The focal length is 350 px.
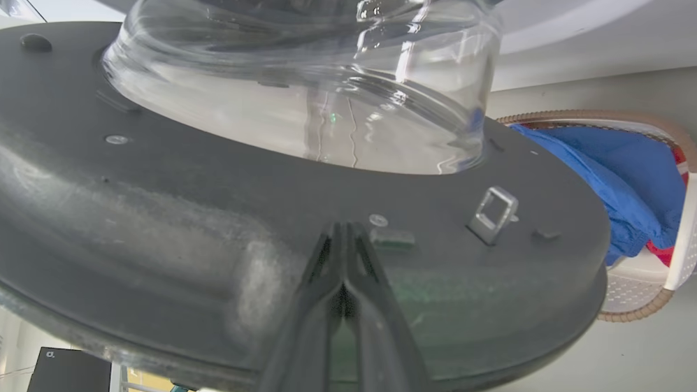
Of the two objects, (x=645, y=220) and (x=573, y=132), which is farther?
(x=573, y=132)

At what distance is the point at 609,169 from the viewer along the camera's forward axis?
1.426 feet

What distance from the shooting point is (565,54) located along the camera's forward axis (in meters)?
0.412

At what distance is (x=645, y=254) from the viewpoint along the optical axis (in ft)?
1.467

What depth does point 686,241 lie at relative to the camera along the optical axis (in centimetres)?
34.9

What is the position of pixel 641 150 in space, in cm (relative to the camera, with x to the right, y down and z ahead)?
(36.0, -5.6, 43.0)

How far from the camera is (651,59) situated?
402 millimetres

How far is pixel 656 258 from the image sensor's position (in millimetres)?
432

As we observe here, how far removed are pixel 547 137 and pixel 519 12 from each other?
17.8cm

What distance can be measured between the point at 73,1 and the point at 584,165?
607 millimetres

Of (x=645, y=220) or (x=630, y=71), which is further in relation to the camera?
(x=630, y=71)

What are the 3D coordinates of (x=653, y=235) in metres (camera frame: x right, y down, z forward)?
(0.356, 0.046, 0.404)

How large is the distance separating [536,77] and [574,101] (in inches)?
3.28

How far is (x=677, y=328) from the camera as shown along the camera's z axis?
1.498ft

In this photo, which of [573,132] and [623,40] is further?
[573,132]

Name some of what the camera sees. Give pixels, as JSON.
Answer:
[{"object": "metal latch", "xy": [493, 212]}, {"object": "glass bowl", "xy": [312, 82]}]

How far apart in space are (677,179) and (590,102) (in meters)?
0.181

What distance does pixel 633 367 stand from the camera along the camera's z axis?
1.628 feet
